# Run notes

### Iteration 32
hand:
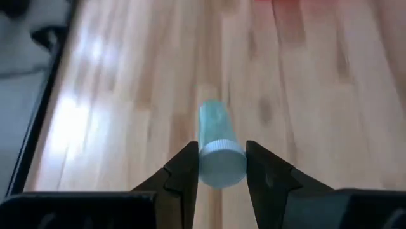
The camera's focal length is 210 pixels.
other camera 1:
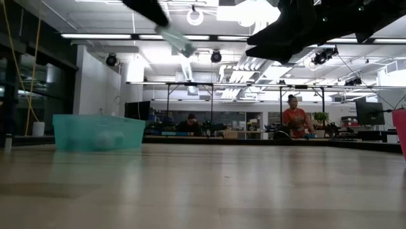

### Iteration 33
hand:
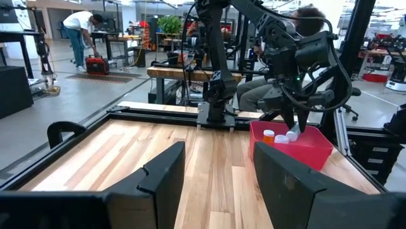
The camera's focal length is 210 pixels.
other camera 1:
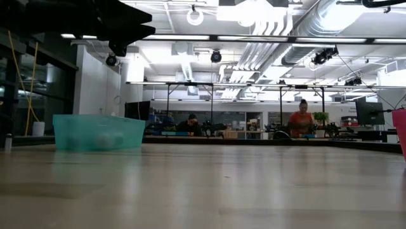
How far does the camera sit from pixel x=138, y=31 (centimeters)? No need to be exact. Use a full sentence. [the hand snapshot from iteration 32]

The scene depth at pixel x=138, y=31 is 44 cm.

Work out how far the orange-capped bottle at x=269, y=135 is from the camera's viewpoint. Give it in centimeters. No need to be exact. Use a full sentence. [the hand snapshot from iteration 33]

The camera is separated from the orange-capped bottle at x=269, y=135 by 54 cm.

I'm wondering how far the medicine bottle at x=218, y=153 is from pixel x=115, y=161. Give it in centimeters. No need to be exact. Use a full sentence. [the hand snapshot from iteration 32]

The direct distance between pixel x=115, y=161 and the medicine bottle at x=218, y=153 works out to 31 cm.

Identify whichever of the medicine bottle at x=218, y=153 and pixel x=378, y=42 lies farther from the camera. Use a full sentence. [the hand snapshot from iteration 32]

For the medicine bottle at x=218, y=153 versus pixel x=378, y=42, the deeper object is pixel x=378, y=42.

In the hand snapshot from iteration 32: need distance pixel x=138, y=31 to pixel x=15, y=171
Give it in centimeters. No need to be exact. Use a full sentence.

distance from pixel x=138, y=31 to pixel x=15, y=171 is roughly 38 cm

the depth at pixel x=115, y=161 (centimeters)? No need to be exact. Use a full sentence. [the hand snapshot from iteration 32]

Pixel x=115, y=161 is at a depth of 36 cm.

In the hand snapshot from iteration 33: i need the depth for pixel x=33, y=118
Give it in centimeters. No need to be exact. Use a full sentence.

The image puts pixel x=33, y=118 at a depth of 262 cm.

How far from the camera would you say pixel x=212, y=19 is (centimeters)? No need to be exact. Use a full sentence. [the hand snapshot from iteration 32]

From where the picture was taken, pixel x=212, y=19 is about 38 cm away.

